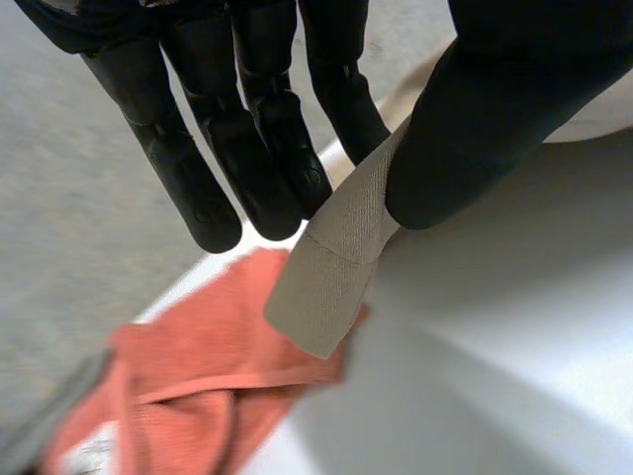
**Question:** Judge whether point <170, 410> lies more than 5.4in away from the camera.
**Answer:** Yes.

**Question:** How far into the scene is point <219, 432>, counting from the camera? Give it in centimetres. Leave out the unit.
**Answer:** 20.7

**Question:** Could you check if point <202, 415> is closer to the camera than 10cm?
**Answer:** No.

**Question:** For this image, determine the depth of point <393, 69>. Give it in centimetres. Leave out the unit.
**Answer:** 65.7

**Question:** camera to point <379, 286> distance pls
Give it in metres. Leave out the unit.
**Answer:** 0.251

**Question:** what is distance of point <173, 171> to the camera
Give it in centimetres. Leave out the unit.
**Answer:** 11.7

